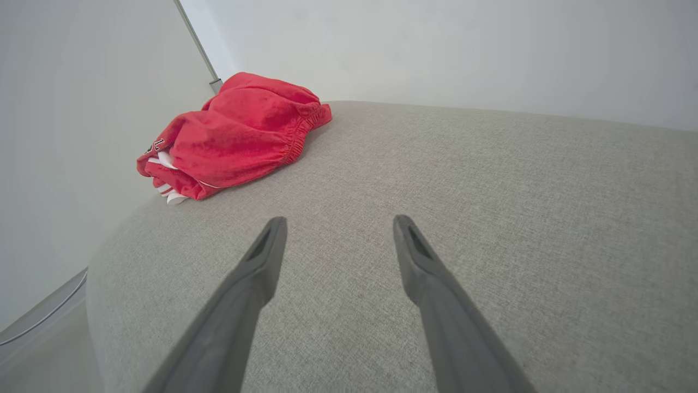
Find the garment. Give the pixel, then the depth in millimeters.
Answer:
[234, 137], 301 millimeters

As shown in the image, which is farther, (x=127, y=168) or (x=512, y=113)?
(x=127, y=168)

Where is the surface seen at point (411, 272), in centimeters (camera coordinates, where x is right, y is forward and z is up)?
(2.0, 8.7, -1.8)

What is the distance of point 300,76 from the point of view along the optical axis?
759 mm

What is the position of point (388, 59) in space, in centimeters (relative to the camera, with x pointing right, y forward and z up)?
(8.0, 55.2, 32.9)

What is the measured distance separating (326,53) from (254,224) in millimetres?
559

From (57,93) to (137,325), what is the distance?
0.859 metres

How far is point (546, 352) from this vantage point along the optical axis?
11.8cm

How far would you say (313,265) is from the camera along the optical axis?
20.1 centimetres

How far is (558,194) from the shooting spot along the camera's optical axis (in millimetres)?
181

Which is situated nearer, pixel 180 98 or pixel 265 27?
pixel 265 27

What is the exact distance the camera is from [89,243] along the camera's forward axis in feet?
2.614

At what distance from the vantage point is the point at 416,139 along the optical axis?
29.2cm

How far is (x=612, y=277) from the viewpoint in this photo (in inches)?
5.18

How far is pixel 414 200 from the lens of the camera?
21.7cm

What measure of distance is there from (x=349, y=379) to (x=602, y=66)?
0.495m

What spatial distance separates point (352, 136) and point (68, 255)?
97.5 centimetres

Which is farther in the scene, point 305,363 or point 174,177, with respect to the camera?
point 174,177
